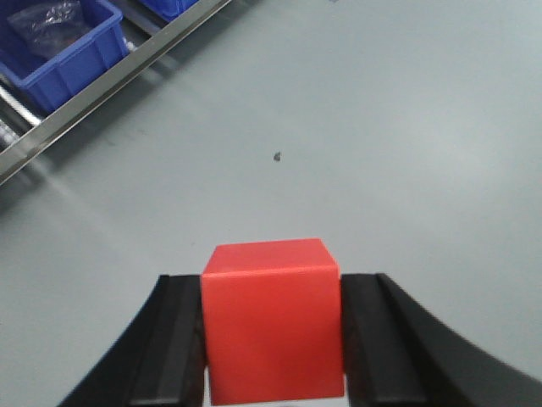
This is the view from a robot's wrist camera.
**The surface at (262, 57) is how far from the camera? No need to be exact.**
In this image, the depth of the surface at (262, 57) is roughly 5 feet.

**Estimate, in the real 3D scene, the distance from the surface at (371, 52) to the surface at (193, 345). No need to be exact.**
Measured in 3D, the distance from the surface at (371, 52) to the surface at (193, 345) is 5 feet.

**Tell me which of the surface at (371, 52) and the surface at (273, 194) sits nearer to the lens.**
Of the surface at (371, 52) and the surface at (273, 194), the camera is closer to the surface at (273, 194).

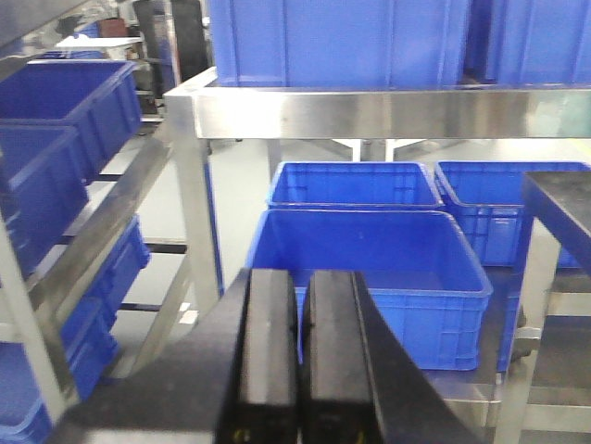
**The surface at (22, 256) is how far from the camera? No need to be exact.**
In this image, the depth of the surface at (22, 256) is roughly 2 feet.

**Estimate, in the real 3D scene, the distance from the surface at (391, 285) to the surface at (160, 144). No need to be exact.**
Measured in 3D, the distance from the surface at (391, 285) to the surface at (160, 144) is 2 feet.

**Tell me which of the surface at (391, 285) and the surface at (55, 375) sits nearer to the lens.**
Of the surface at (391, 285) and the surface at (55, 375), the camera is closer to the surface at (55, 375).

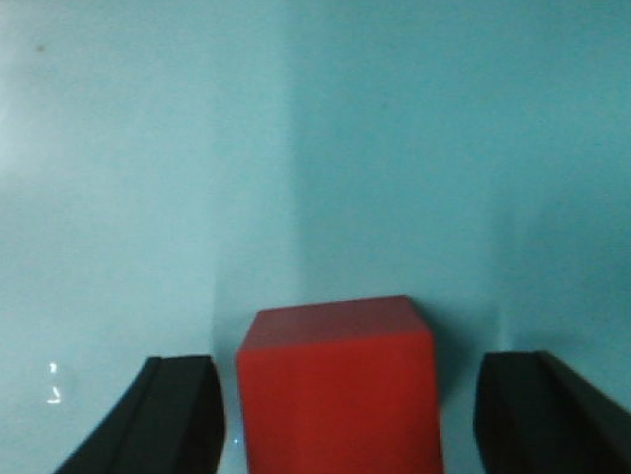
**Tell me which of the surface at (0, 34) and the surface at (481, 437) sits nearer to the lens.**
Of the surface at (0, 34) and the surface at (481, 437), the camera is closer to the surface at (481, 437).

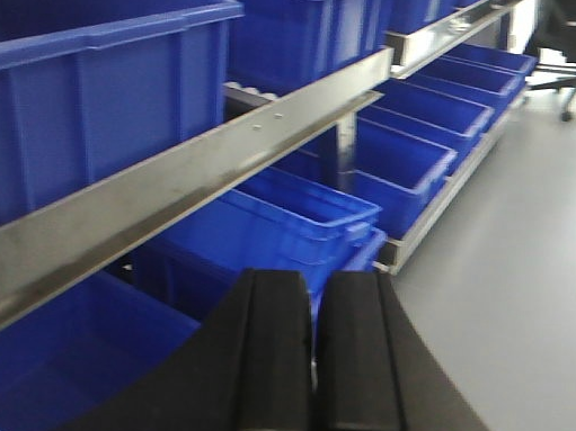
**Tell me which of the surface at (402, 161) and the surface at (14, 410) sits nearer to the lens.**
Of the surface at (402, 161) and the surface at (14, 410), the camera is closer to the surface at (14, 410).

